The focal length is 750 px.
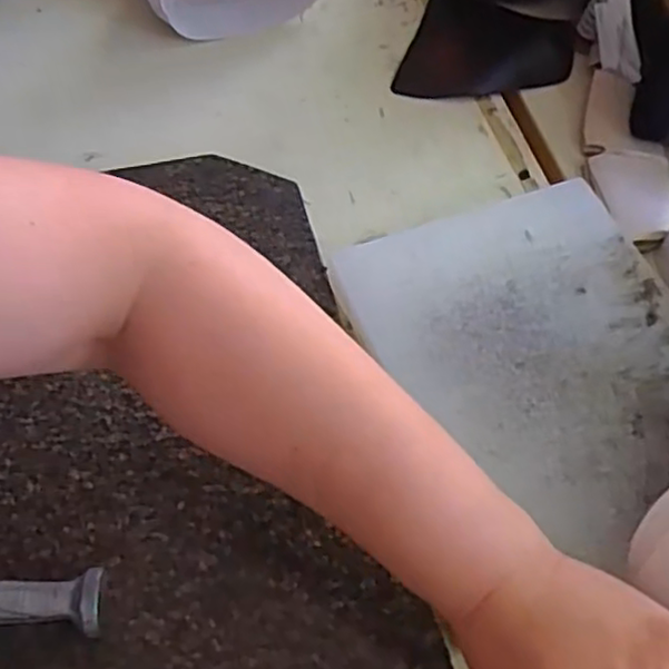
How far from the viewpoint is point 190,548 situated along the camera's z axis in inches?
15.25

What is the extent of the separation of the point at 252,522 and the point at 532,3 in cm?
51.4

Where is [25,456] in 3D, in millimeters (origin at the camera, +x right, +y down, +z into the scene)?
(-164, 65, 396)

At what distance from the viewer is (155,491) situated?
15.65 inches

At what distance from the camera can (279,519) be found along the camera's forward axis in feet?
1.311

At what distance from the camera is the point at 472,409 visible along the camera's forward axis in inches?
16.95

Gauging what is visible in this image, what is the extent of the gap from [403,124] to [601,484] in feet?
0.974

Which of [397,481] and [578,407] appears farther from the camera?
[578,407]

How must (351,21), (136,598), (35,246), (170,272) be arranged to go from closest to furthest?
(35,246), (170,272), (136,598), (351,21)

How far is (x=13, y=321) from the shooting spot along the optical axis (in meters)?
0.255

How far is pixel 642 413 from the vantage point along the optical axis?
44.4 cm

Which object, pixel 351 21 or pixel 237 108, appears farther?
pixel 351 21

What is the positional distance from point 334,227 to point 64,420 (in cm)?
22.0

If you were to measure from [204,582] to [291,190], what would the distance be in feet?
0.836

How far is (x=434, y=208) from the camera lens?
52.8 cm

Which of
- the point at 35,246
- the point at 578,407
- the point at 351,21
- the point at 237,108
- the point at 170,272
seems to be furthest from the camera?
the point at 351,21

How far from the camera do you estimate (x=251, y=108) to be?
0.558 m

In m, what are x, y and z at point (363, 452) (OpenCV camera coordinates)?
(0.011, 0.047, 0.308)

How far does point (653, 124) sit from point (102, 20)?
0.431m

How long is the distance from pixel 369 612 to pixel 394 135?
338 mm

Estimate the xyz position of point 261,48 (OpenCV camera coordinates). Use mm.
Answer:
(-58, -225, 577)

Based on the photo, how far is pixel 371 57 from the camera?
603 mm

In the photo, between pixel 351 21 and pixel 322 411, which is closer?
pixel 322 411
